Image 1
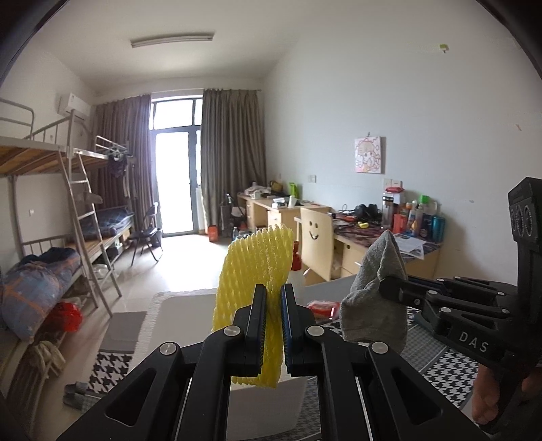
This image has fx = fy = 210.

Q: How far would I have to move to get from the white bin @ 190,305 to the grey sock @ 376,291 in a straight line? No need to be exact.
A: 24 centimeters
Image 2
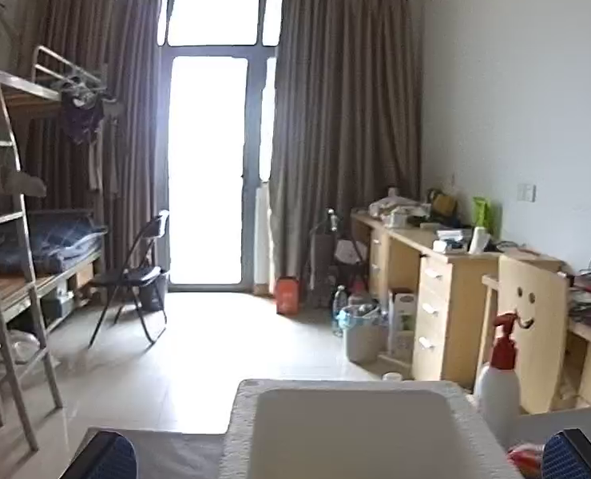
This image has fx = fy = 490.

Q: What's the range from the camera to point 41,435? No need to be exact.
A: 173 centimeters
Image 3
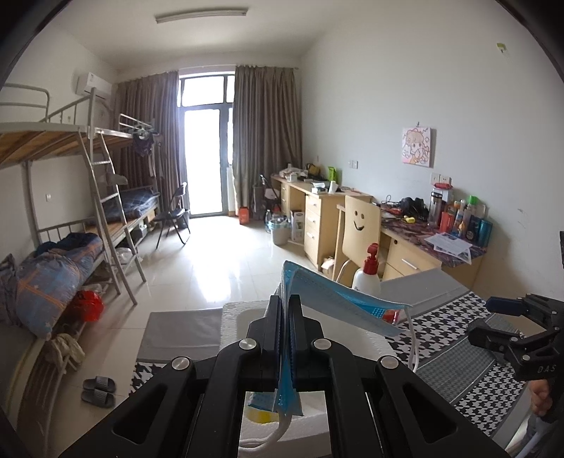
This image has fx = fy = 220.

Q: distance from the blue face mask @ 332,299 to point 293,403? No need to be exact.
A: 7 centimeters
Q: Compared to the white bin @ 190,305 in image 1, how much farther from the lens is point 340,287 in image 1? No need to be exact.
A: 32 centimeters
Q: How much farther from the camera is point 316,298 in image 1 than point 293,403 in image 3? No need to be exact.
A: 46 centimeters
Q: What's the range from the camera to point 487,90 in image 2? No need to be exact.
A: 272 centimeters
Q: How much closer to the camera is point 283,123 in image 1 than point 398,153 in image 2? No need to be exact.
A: 105 centimeters
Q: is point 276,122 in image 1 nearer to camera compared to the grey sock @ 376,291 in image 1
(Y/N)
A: N
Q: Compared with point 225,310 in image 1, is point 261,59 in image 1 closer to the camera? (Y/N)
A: N
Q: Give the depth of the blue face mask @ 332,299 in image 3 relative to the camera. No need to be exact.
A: 14 centimeters
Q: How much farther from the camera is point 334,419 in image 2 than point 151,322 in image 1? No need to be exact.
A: 15 centimeters
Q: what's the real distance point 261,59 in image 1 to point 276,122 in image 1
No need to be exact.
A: 123 centimeters
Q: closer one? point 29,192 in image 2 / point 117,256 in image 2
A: point 29,192 in image 2
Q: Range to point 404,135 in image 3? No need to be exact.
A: 137 centimeters
